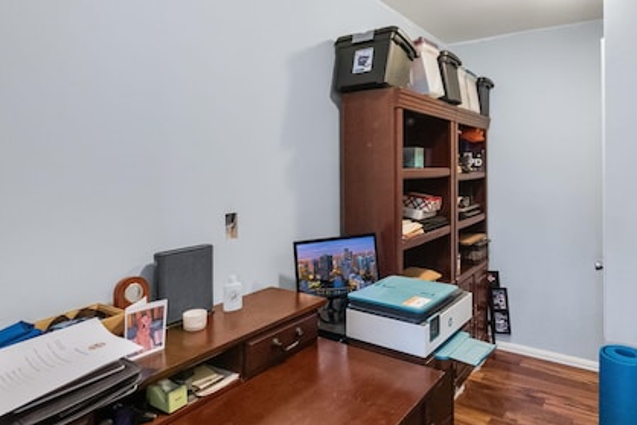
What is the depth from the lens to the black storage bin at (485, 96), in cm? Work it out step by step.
Edges: (485, 77), (485, 116)
Physical size across the view ≈ 31.7 cm
Apparent size = 116 − 77 = 39 px
Focal length ≈ 400 px
Distance from the camera = focal length × physical size ÷ apparent size = 400 × 31.7 ÷ 39 = 325.1 cm
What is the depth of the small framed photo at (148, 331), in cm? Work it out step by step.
Edges: (143, 300), (143, 355)
Physical size across the view ≈ 16.1 cm
Apparent size = 355 − 300 = 55 px
Distance from the camera = focal length × physical size ÷ apparent size = 400 × 16.1 ÷ 55 = 117.1 cm
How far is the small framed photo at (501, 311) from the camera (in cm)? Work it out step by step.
Edges: (499, 286), (503, 335)
Physical size across the view ≈ 40.2 cm
Apparent size = √((503 − 499)² + (335 − 286)²) = 49 px
Distance from the camera = focal length × physical size ÷ apparent size = 400 × 40.2 ÷ 49 = 328.2 cm
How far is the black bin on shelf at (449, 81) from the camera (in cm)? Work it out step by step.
Edges: (449, 52), (449, 103)
Physical size across the view ≈ 33.2 cm
Apparent size = 103 − 52 = 51 px
Distance from the camera = focal length × physical size ÷ apparent size = 400 × 33.2 ÷ 51 = 260.4 cm
